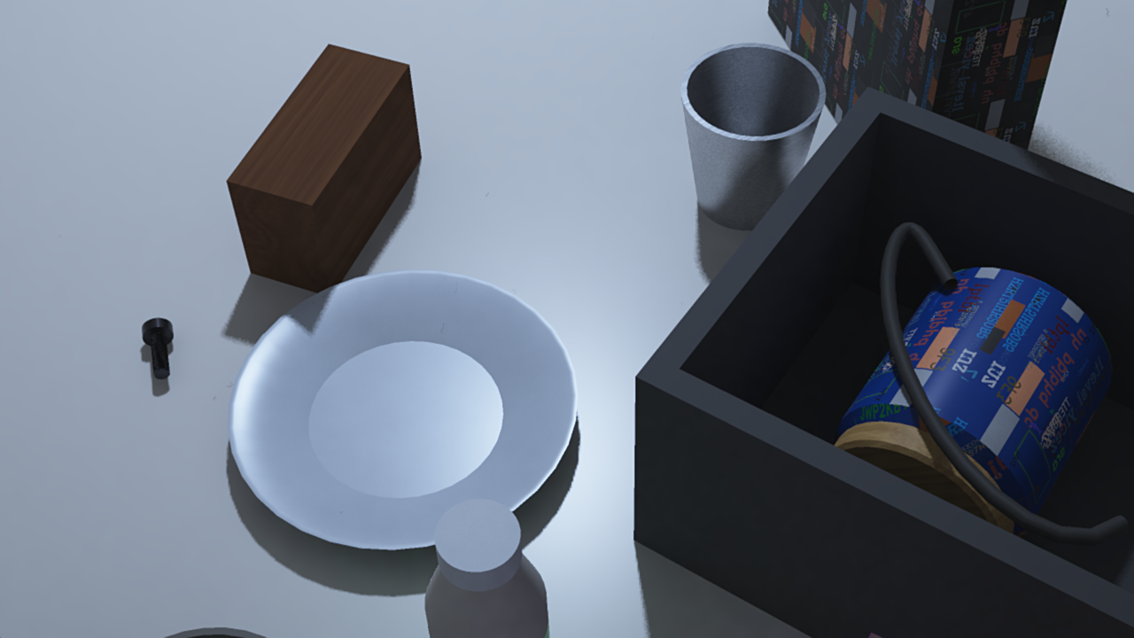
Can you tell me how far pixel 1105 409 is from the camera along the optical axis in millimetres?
771

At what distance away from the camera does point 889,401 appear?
0.675 meters

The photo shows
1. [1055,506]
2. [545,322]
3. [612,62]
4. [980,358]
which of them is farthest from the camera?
[612,62]

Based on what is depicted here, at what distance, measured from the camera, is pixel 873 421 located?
680mm

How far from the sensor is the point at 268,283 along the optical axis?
0.840 m

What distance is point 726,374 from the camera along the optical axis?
70.5 centimetres

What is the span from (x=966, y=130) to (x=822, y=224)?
0.076 metres

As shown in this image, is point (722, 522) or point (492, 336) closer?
point (722, 522)

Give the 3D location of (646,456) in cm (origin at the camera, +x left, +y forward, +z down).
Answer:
(-3.3, 68.0, 5.7)

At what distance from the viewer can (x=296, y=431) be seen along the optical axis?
0.770m

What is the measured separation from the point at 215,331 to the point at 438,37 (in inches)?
9.63

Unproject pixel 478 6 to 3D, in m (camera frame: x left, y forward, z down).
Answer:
(0.053, 0.978, -0.187)

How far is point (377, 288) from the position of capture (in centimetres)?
81.6

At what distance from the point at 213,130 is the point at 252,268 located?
4.49 inches

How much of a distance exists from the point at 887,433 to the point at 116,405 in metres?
0.372

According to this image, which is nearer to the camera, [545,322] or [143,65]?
[545,322]

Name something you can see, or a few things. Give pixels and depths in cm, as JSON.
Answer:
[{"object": "block", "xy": [326, 168], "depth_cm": 79.7}, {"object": "cup", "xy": [749, 107], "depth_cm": 85.9}]

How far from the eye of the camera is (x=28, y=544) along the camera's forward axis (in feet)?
2.434
